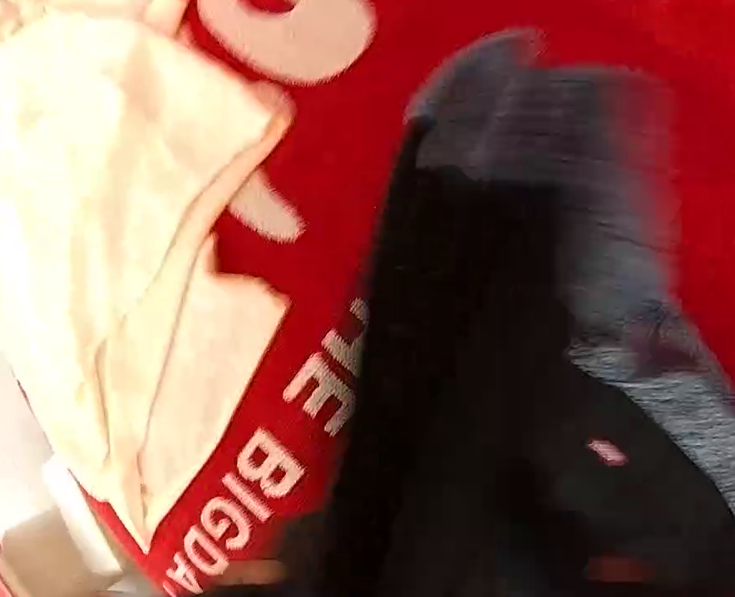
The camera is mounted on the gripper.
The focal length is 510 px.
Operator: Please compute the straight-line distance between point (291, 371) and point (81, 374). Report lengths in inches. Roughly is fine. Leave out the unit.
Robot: 6
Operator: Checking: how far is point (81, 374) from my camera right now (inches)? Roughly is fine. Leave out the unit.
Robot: 12
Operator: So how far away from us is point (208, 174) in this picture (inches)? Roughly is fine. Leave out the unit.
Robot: 10
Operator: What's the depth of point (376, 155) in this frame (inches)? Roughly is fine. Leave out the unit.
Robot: 9
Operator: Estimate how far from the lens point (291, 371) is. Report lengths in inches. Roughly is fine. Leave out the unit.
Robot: 10
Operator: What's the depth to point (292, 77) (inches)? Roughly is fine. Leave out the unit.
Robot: 10
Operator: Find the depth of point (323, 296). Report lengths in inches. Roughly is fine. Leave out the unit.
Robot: 10
